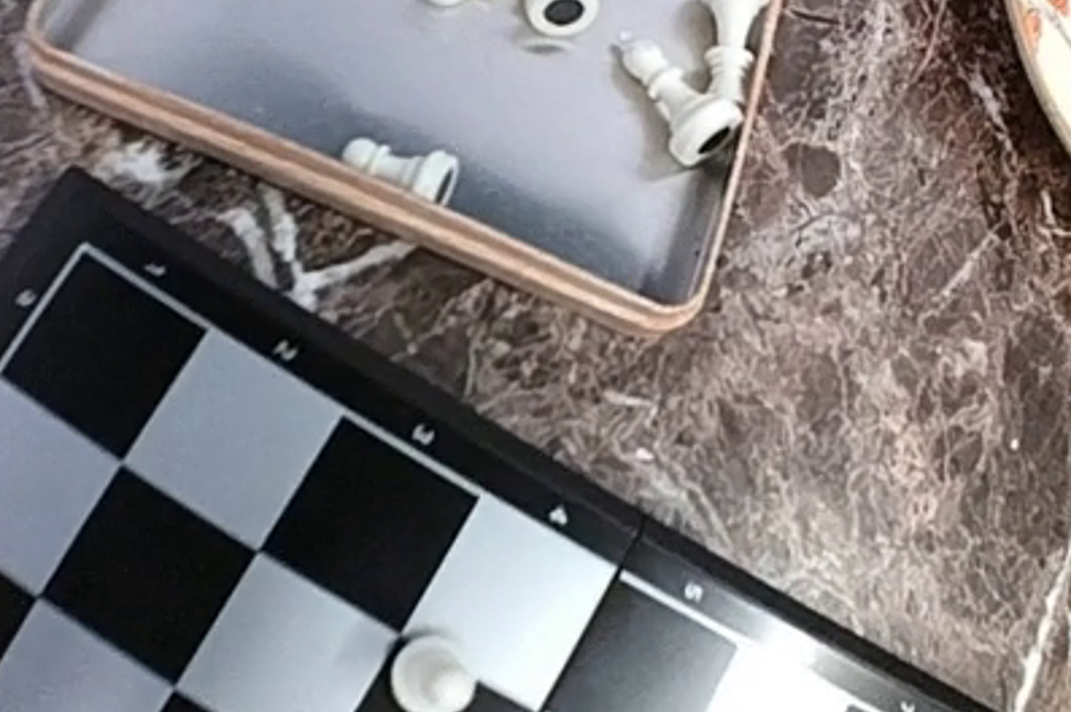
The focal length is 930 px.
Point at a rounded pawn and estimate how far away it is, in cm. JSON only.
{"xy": [430, 678], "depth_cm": 16.7}
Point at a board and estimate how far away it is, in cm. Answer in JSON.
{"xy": [147, 543], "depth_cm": 16.8}
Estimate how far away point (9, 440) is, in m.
0.17
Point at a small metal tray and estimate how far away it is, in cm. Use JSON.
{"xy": [236, 12], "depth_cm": 21.6}
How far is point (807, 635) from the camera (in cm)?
18.0
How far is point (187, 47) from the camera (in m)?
0.21
